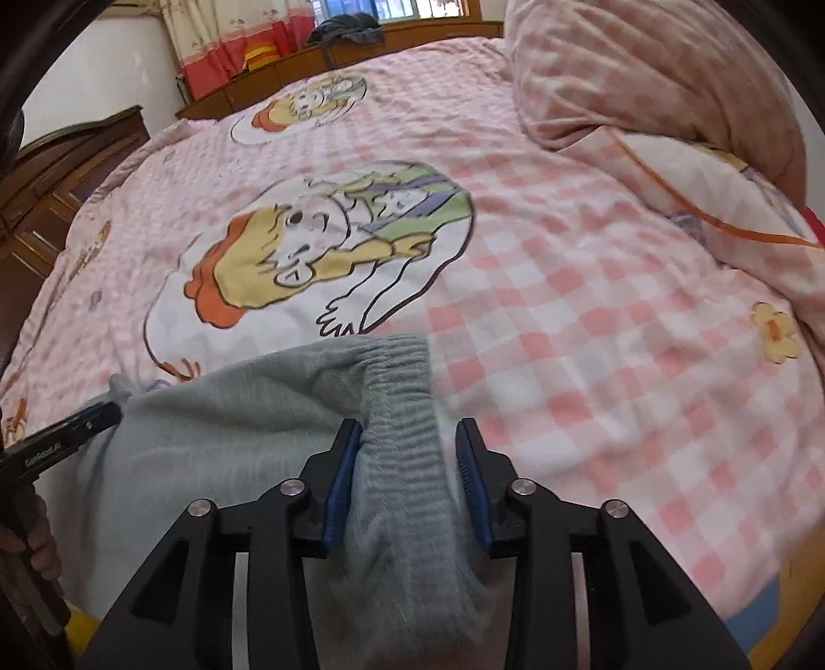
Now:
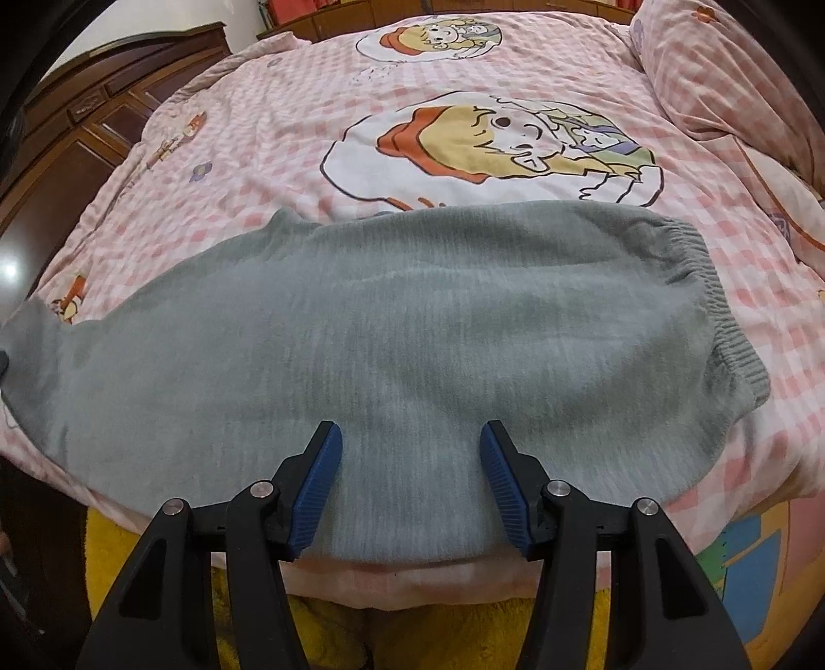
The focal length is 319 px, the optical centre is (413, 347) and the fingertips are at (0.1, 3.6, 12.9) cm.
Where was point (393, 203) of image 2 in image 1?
[165, 369]
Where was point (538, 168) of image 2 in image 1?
[299, 281]
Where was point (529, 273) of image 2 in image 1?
[225, 454]
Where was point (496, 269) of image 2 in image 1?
[206, 449]
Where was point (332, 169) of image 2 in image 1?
[152, 319]
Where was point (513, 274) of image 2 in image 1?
[212, 456]
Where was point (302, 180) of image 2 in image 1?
[134, 332]
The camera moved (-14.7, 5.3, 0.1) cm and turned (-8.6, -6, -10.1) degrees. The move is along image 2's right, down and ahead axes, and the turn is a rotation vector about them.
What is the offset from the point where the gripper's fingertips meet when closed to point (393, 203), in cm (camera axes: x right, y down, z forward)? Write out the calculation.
Match in image 1: (165, 369)
Lens distortion: too large to triangulate
Depth ≈ 20.0 cm
Right of the camera ≈ -1.3 cm
Down from the camera ≈ -9.7 cm
From the fingertips = (right, down, depth) - fingertips = (-1.3, -9.7, 20.0) - (0.1, 3.6, 12.9) = (-1.4, -13.3, 7.1) cm
Between the fingers? no
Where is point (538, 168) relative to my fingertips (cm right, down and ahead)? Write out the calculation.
Match in image 1: (299, 281)
Lens distortion: too large to triangulate
Depth ≈ 21.0 cm
Right of the camera ≈ 9.9 cm
Down from the camera ≈ -14.2 cm
From the fingertips = (right, down, depth) - fingertips = (9.9, -14.2, 21.0) - (0.1, 3.6, 12.9) = (9.8, -17.8, 8.1) cm
Between the fingers? no
